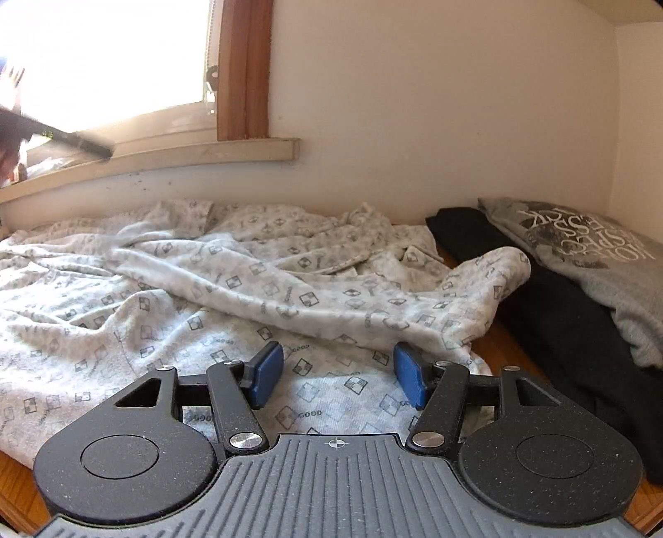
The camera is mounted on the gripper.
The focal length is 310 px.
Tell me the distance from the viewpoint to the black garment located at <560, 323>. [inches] 6.4
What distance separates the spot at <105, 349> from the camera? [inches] 5.3
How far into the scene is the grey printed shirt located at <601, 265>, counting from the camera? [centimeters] 20.8
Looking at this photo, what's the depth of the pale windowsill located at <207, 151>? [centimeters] 34.6
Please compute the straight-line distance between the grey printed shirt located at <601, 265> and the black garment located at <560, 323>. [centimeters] 11.4
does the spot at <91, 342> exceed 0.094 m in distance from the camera Yes.
